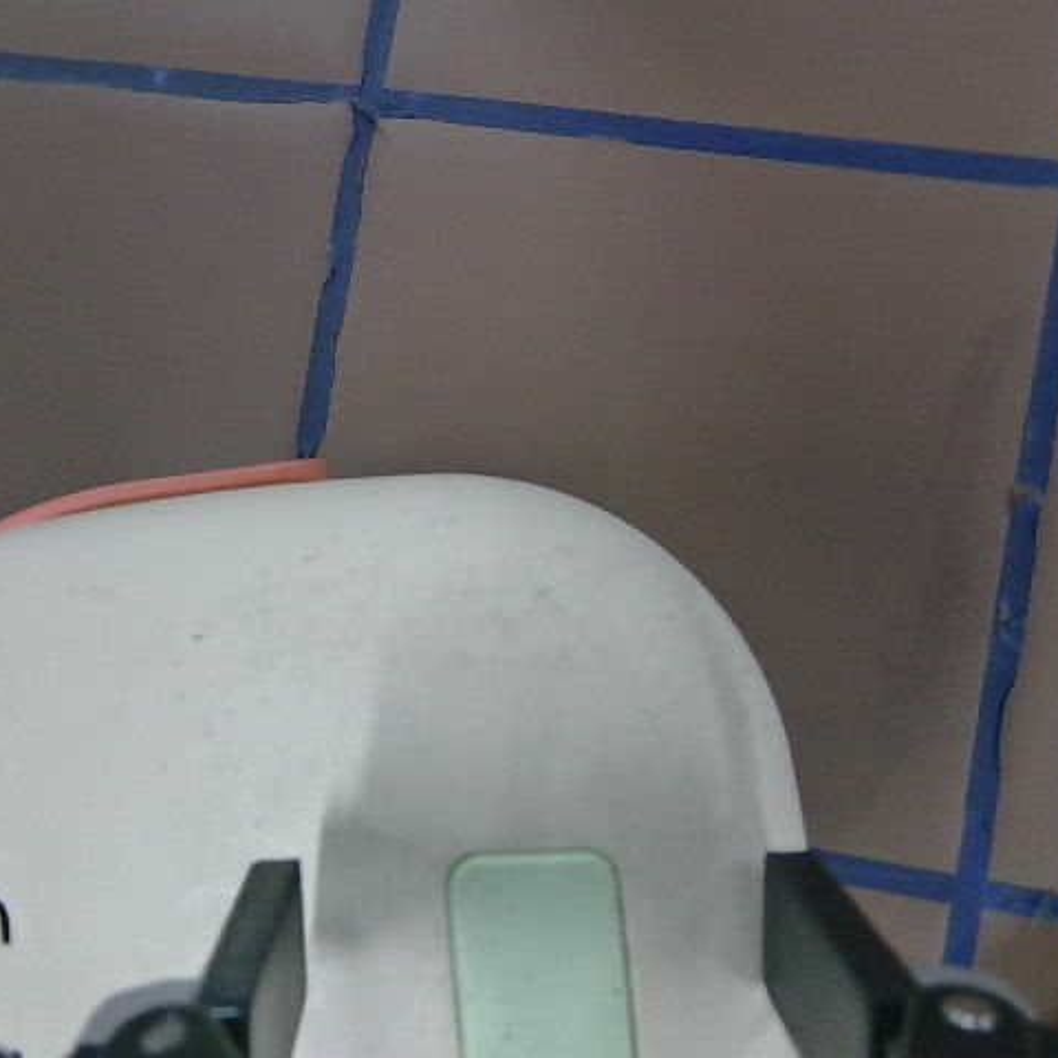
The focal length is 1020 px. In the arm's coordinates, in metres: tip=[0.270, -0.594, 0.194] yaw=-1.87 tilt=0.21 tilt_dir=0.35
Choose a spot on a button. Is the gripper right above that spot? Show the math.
Button: at (538, 948)
Going straight down, the gripper lands at: (535, 888)
Offset right in the picture ≈ 0.001 m
Offset up in the picture ≈ -0.010 m
Picture right, in the arm's axes = (cos(yaw), sin(yaw)) = (cos(-1.87), sin(-1.87)) = (-0.295, -0.956)
Picture up, in the arm's axes = (-sin(yaw), cos(yaw)) = (0.956, -0.295)
Move = offset right × picture right + offset up × picture up = 0.001 × (-0.295, -0.956) + (-0.010) × (0.956, -0.295) = (-0.010, 0.002) m
Goal = tip + move = (0.270, -0.594) + (-0.010, 0.002) = (0.260, -0.592) m
Distance to move = √((-0.010)² + 0.002²) = 0.010 m
Lined up (within 0.02 m)? 0.010 < 0.02, so yes
